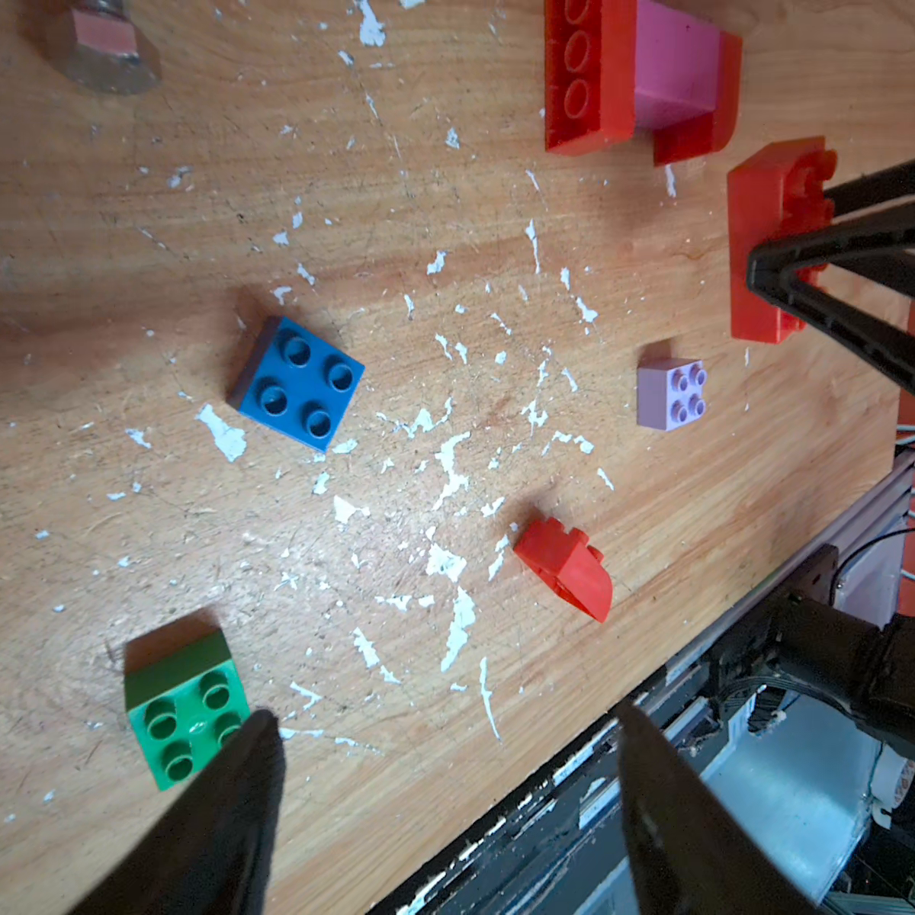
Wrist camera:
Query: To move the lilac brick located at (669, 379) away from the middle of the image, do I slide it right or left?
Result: right
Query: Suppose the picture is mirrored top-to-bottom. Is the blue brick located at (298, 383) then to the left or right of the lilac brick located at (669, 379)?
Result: left
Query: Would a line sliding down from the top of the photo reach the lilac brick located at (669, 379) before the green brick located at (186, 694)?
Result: yes
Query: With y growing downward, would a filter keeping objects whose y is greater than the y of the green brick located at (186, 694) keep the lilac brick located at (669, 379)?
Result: no
